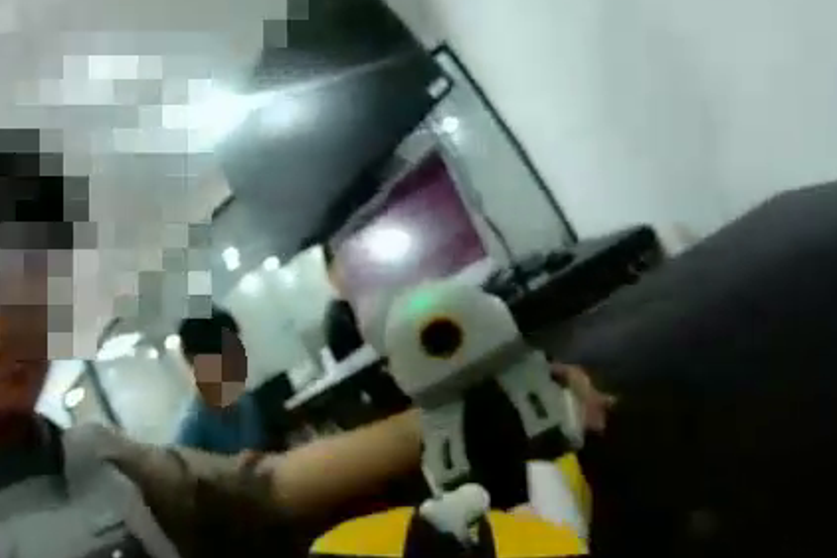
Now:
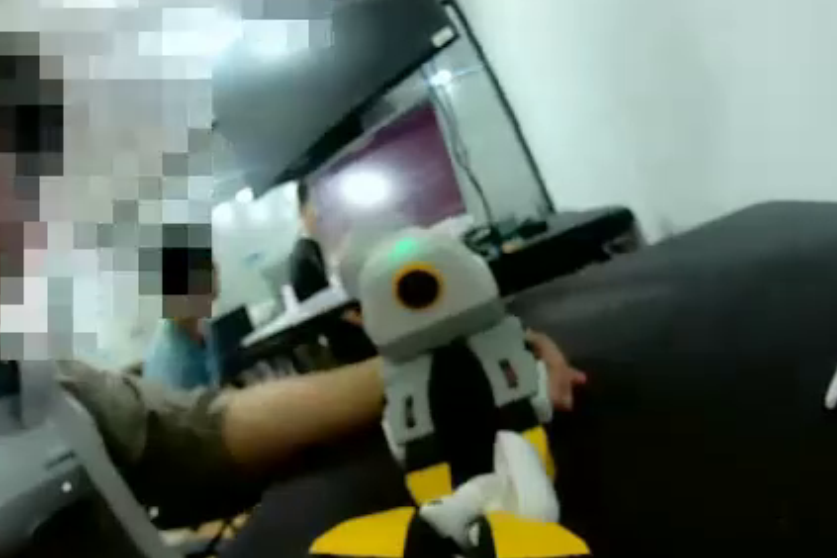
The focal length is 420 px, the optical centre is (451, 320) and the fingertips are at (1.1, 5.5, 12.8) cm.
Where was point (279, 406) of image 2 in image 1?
[324, 462]
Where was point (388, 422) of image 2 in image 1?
[427, 466]
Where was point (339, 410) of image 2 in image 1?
[381, 460]
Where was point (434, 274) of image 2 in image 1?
[454, 321]
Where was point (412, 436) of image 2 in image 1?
[450, 477]
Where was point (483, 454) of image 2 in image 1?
[519, 486]
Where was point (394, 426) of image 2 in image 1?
[433, 469]
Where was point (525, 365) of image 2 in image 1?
[552, 395]
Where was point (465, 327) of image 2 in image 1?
[492, 367]
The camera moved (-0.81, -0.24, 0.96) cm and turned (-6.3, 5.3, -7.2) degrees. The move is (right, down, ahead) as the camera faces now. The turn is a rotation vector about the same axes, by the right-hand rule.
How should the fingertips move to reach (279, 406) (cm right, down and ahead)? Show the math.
Same point in image 1: (324, 462)
Lens distortion: small
With the camera's turn undone = (324, 462) rotated by (6.3, -5.3, 7.2) degrees = (270, 397)
Parallax in x = 270 − 279 = -9 px, too small to triangulate
Depth ≈ 33.3 cm
Right of the camera ≈ -14.7 cm
Down from the camera ≈ 7.4 cm
Offset = (right, down, depth) − fingertips = (-14.7, 7.4, 33.3) − (1.1, 5.5, 12.8) = (-15.8, 1.9, 20.5) cm
If I closed now, would that point be between the fingertips? no
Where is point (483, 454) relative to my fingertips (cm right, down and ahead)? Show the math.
Same point in image 1: (519, 486)
Lens distortion: too large to triangulate
Depth ≈ 17.5 cm
Right of the camera ≈ 1.4 cm
Down from the camera ≈ 5.8 cm
Offset = (right, down, depth) − fingertips = (1.4, 5.8, 17.5) − (1.1, 5.5, 12.8) = (0.3, 0.3, 4.7) cm
If I closed now, would that point be between the fingertips? no
